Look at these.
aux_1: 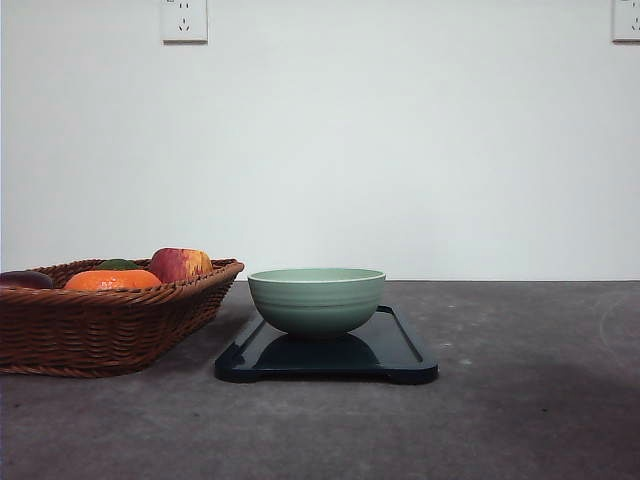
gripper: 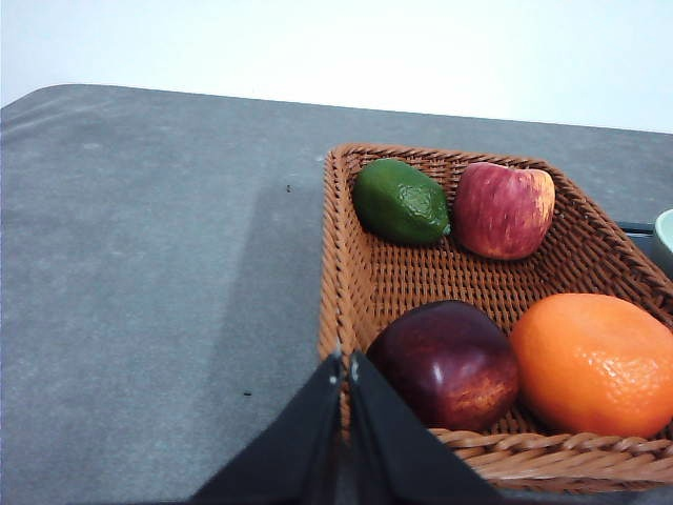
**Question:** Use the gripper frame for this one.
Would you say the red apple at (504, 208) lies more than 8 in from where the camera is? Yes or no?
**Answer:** Yes

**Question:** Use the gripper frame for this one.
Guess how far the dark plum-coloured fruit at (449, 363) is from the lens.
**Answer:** 7.8 in

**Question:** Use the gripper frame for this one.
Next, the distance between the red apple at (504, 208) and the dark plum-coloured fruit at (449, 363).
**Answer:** 6.5 in

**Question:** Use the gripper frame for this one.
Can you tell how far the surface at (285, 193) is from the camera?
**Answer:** 18.0 in

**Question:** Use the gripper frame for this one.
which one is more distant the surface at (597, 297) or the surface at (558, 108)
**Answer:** The surface at (558, 108)

